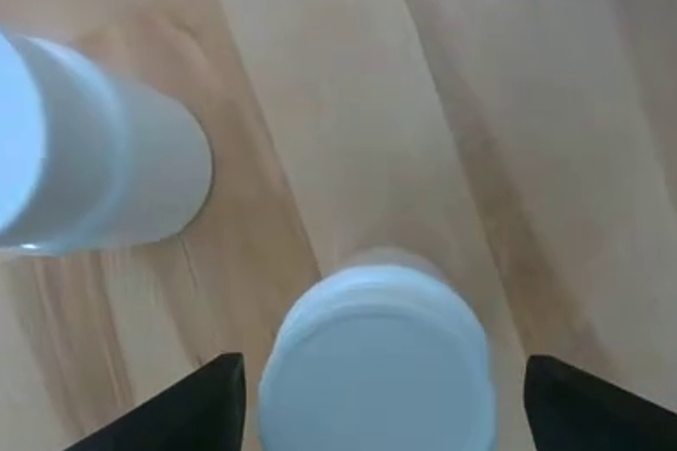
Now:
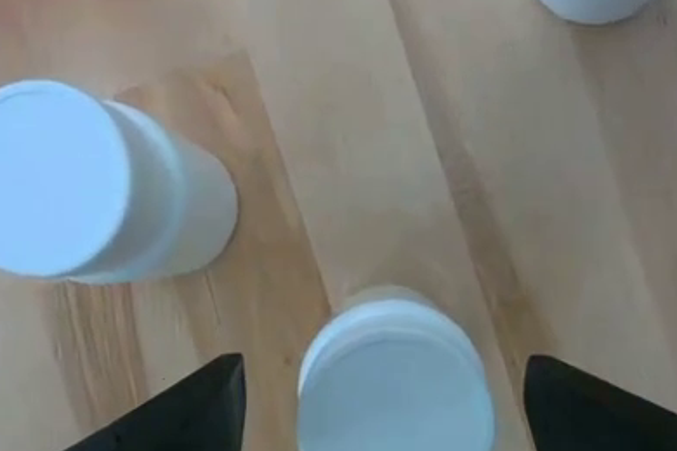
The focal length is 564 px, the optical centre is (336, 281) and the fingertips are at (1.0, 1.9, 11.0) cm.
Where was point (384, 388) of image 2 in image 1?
[361, 372]
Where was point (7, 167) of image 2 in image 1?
out of view
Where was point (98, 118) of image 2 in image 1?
out of view
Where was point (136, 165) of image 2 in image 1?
[53, 107]
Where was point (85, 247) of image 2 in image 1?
[1, 212]
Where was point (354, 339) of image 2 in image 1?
[329, 311]
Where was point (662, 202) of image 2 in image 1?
out of view
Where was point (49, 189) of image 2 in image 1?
out of view
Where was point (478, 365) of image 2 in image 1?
[480, 339]
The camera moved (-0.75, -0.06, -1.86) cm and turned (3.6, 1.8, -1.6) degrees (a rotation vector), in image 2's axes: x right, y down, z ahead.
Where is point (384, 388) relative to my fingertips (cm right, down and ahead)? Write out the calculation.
Same point in image 1: (361, 372)
Lens distortion: small
With the camera's turn undone = (361, 372) rotated by (-3.6, -1.8, 1.6) degrees = (340, 409)
Disparity in x = 340 - 384 = -44 px
Pixels from centre = 340 - 336 = 4 px
Depth = (focal length × move right - pixels from centre × move ahead) / disparity = (564 × (-0.75) - 4 × (-1.86)) / (-44) = (-423 - (-7.44)) / (-44) = -415.56 / (-44) = 9.4 cm
Right of the camera = (x - centre x) × depth / focal length = (384 - 336) × 9.4 / 564 = 0.8 cm
Down from the camera = (y - centre y) × depth / focal length = (388 - 281) × 9.4 / 564 = 1.8 cm
Offset = (right, down, depth) - fingertips = (0.8, 1.8, 9.4) - (1.0, 1.9, 11.0) = (-0.2, -0.1, -1.6) cm
Would closing now pinch that exact spot? yes
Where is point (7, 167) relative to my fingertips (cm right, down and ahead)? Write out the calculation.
Same point in image 1: out of view, so can't triangulate
Estimated depth ≈ 10.0 cm
Right of the camera = (x - centre x) × depth / focal length = (7 - 336) × 10.0 / 564 = -5.8 cm
Down from the camera = (y - centre y) × depth / focal length = (167 - 281) × 10.0 / 564 = -2.0 cm
Offset = (right, down, depth) - fingertips = (-5.8, -2.0, 10.0) - (1.0, 1.9, 11.0) = (-6.8, -3.9, -1.0) cm
Would closing now pinch that exact spot? no
